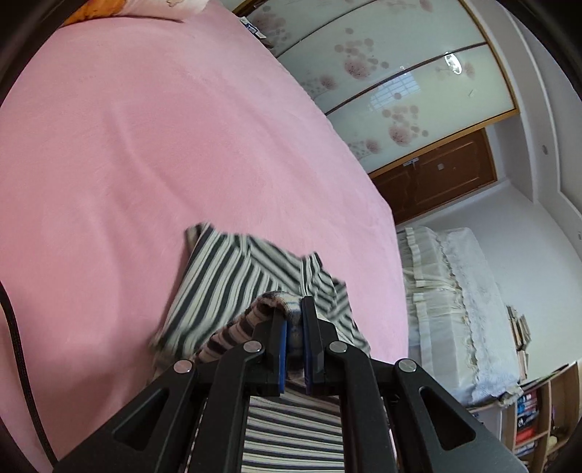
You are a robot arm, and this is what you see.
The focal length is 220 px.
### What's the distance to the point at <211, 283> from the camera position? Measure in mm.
233mm

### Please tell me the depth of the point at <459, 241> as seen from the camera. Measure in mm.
1544mm

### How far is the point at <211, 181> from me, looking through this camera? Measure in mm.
296mm

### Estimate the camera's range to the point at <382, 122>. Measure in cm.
155.3cm

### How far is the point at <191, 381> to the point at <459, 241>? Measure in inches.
83.5in

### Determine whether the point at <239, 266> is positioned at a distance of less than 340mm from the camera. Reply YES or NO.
YES

